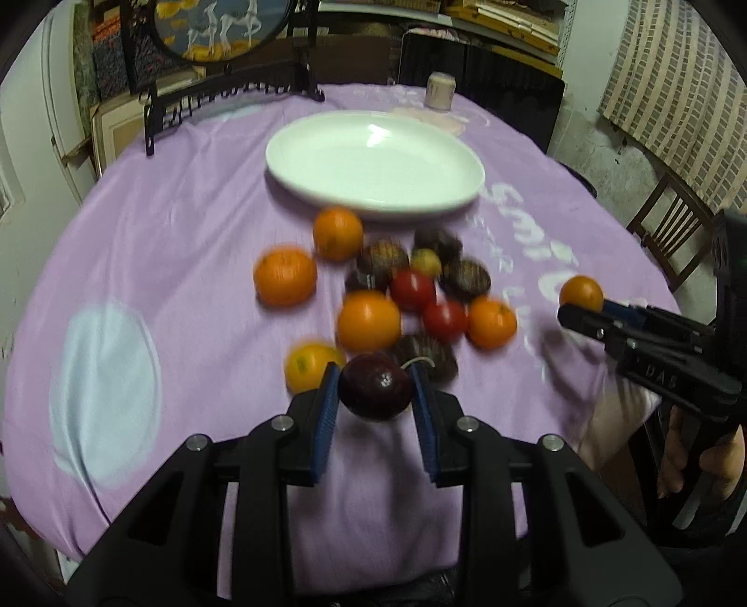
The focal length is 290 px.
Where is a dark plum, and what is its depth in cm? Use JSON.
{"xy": [376, 393], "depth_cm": 10.2}
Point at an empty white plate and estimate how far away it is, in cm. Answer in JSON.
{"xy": [299, 154], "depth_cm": 31.8}
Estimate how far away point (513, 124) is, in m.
1.22
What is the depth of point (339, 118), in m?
0.36
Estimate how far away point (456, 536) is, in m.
0.11
